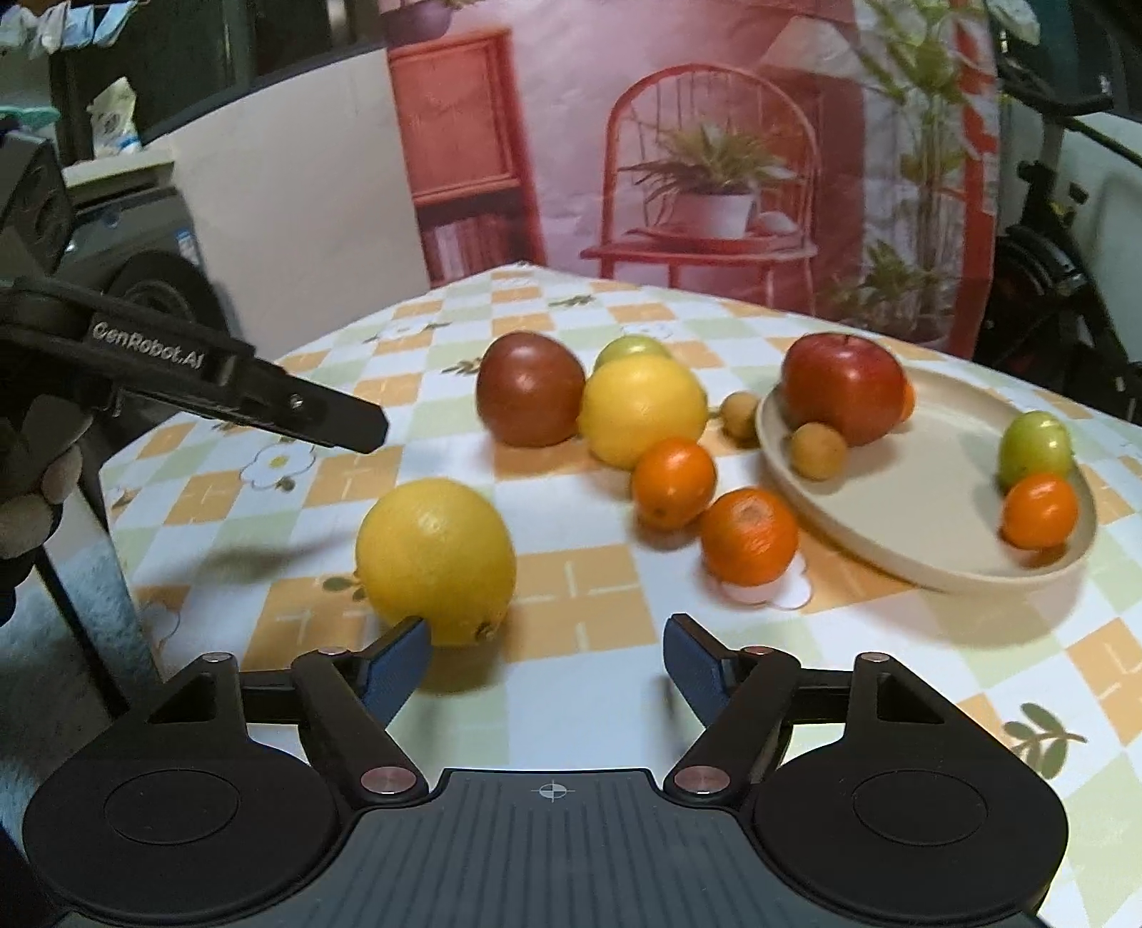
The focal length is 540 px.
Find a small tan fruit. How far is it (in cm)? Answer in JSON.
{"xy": [819, 452], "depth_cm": 22.3}
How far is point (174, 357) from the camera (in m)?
0.12
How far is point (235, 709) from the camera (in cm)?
6.6
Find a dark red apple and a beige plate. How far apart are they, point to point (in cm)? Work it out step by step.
Dark red apple: at (529, 381), depth ≈ 26.2 cm
Beige plate: at (913, 504), depth ≈ 21.4 cm
Gap across the image ≈ 19.6 cm
Depth gap = 26.2 - 21.4 = 4.8 cm
Straight-line distance = √(gap across the image² + depth gap²) = √(19.6² + 4.8²) = 20.2 cm
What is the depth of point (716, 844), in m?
0.05
